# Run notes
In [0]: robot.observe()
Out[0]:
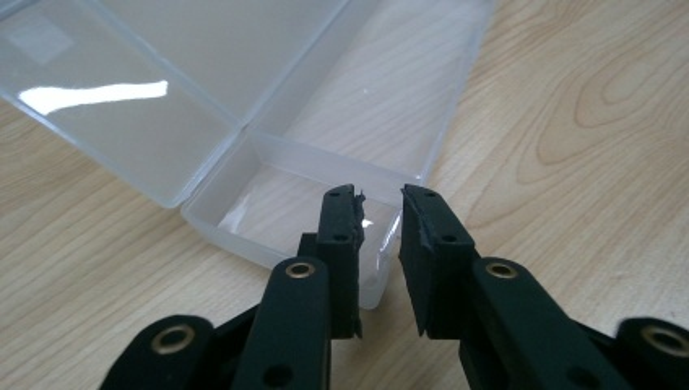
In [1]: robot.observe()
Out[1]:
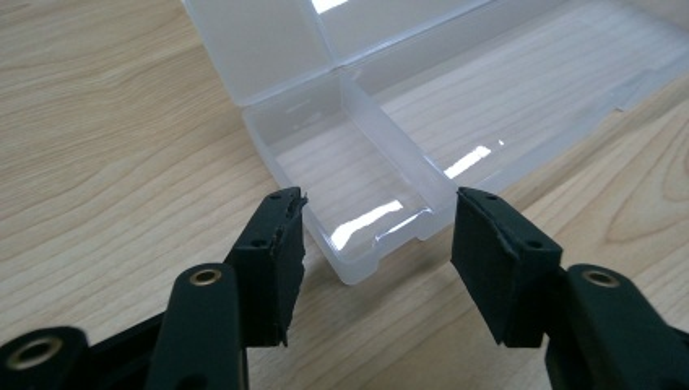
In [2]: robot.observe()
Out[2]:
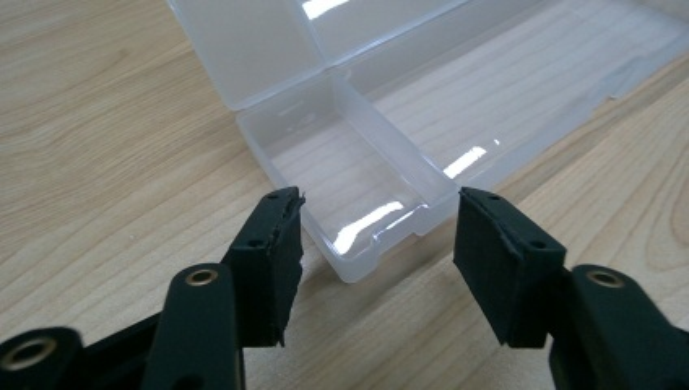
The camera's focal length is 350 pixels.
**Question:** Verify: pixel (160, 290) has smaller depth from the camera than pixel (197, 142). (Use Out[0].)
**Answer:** yes

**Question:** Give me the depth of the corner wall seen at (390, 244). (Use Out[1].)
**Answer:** about 10.7 cm

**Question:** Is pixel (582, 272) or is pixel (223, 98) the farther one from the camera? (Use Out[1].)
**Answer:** pixel (223, 98)

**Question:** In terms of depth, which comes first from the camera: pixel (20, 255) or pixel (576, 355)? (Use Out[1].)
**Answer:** pixel (576, 355)

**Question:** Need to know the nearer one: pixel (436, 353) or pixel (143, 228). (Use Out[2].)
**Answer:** pixel (436, 353)

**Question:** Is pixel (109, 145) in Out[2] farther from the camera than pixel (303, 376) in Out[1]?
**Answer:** yes

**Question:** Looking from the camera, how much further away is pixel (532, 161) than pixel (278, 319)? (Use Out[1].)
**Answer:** about 6.0 cm

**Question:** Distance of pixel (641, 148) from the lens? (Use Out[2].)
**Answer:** about 13.4 cm

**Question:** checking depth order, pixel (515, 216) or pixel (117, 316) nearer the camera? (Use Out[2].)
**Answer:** pixel (515, 216)

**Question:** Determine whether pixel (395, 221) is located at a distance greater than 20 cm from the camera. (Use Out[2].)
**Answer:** no

